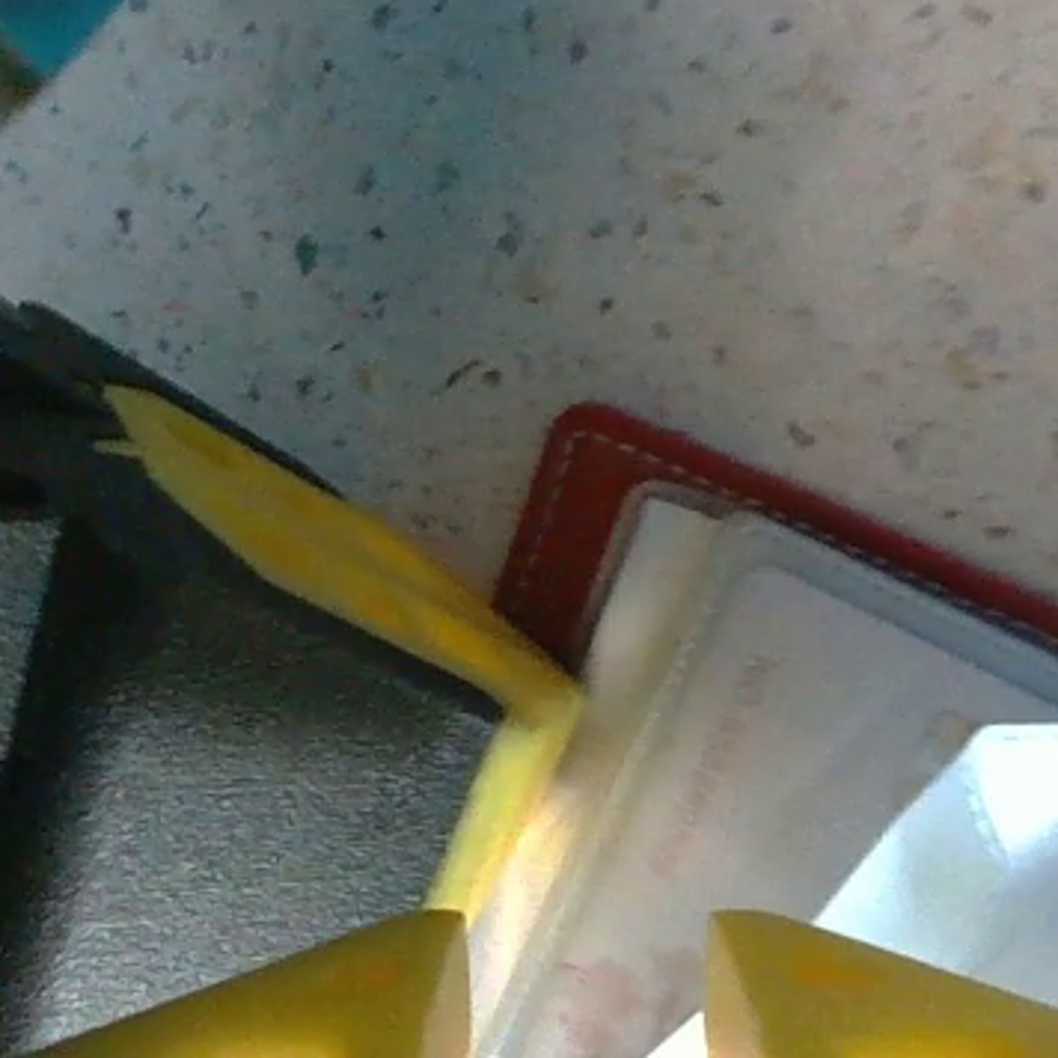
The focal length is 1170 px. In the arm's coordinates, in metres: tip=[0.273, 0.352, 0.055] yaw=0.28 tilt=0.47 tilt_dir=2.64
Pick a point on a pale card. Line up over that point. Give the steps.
Pale card: at (729, 774)
Where the gripper would land: (711, 788)
Offset right in the picture ≈ 0.002 m
Offset up in the picture ≈ 0.001 m
Picture right, in the arm's axes = (cos(yaw), sin(yaw)) = (cos(0.28), sin(0.28)) = (0.961, 0.276)
Picture up, in the arm's axes = (-sin(yaw), cos(yaw)) = (-0.276, 0.961)
Move = offset right * picture right + offset up * picture up = 0.002 * (0.961, 0.276) + 0.001 * (-0.276, 0.961) = (0.002, 0.002) m
New position = tip + move = (0.273, 0.352) + (0.002, 0.002) = (0.275, 0.354) m
Length of the move = sqrt(0.002^2 + 0.002^2) = 0.003 m
Already lined up (within 0.02 m)? 0.003 < 0.02, so yes
